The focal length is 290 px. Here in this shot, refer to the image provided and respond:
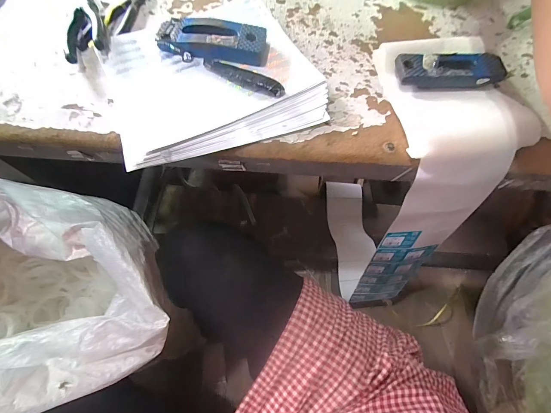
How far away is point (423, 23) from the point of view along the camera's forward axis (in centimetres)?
43.8

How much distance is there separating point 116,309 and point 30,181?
25.3 cm

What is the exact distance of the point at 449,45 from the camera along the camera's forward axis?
0.390 metres

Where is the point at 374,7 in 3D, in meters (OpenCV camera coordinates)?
(0.156, -0.312, 0.451)

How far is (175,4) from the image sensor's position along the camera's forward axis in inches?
17.45

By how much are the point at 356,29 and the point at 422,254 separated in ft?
1.283

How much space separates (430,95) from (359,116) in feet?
0.326

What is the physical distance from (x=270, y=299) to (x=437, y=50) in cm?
71.7

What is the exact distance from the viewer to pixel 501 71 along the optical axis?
14.76 inches

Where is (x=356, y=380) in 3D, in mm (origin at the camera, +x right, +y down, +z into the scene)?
(103, 220, 365)

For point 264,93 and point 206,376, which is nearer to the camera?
point 264,93

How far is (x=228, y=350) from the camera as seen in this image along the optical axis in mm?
775

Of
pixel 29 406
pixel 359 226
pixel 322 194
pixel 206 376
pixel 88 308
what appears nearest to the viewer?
pixel 29 406

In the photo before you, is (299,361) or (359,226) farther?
(359,226)

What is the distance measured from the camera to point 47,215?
16.03 inches

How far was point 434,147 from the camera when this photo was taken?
32.0 cm

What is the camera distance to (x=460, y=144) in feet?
1.063

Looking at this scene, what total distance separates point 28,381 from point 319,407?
35.2cm

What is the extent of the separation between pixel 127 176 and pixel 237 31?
56.2 cm

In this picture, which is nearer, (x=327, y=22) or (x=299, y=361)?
(x=299, y=361)

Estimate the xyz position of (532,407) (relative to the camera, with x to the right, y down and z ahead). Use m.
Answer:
(0.406, 0.318, 0.456)

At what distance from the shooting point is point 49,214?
40.9 centimetres

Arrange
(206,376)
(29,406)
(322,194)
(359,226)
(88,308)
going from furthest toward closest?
(322,194), (359,226), (206,376), (88,308), (29,406)
